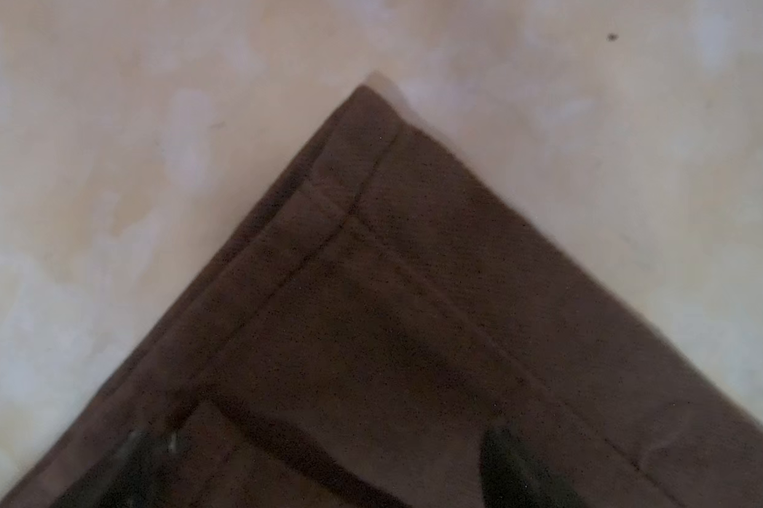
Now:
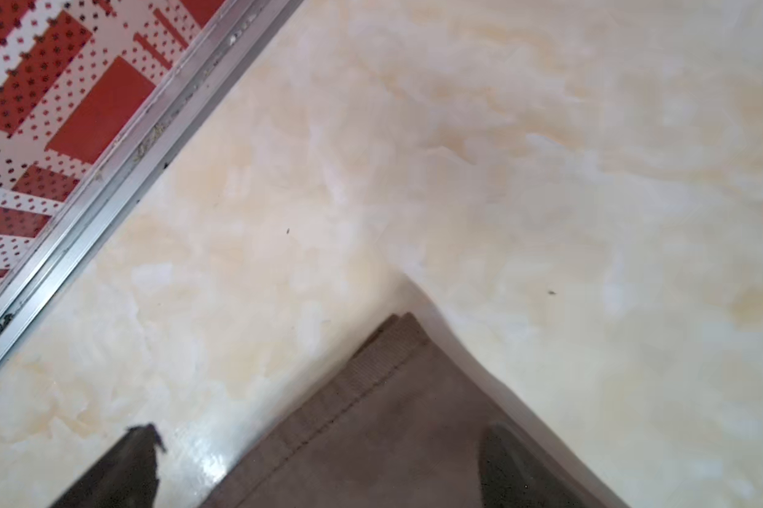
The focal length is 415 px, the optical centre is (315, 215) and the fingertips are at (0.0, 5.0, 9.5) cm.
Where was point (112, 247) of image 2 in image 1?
out of view
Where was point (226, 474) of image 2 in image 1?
[64, 429]
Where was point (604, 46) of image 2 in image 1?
out of view
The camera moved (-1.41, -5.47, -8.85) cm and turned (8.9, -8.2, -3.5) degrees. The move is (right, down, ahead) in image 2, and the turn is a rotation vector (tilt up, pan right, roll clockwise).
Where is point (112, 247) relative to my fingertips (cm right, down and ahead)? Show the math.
Same point in image 1: out of view, so can't triangulate
Depth by eye ≈ 22.6 cm
Right of the camera = (x − centre x) × depth / focal length = (112 − 315) × 22.6 / 415 = -11.1 cm
Down from the camera = (y − centre y) × depth / focal length = (247 − 215) × 22.6 / 415 = 1.7 cm
Offset = (right, down, depth) − fingertips = (-11.1, 1.7, 22.6) − (0.0, 5.0, 9.5) = (-11.1, -3.3, 13.1) cm
Between the fingers? no
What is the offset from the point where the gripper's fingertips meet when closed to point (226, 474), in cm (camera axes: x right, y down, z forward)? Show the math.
Same point in image 1: (64, 429)
Lens distortion: small
With the camera's turn undone = (64, 429) rotated by (-8.9, 8.2, 3.5) degrees = (106, 482)
Shift in x = 106 − 226 = -120 px
Pixels from centre = 106 − 315 = -209 px
Depth = (focal length × move right − pixels from centre × move ahead) / shift = (415 × (-1.41) − (-209) × (-8.85)) / (-120) = (-585.15 − 1849.65) / (-120) = -2434.8 / (-120) = 20.3 cm
Right of the camera ≈ -4.4 cm
Down from the camera ≈ 11.9 cm
Offset = (right, down, depth) − fingertips = (-4.4, 11.9, 20.3) − (0.0, 5.0, 9.5) = (-4.4, 6.9, 10.8) cm
Between the fingers? no
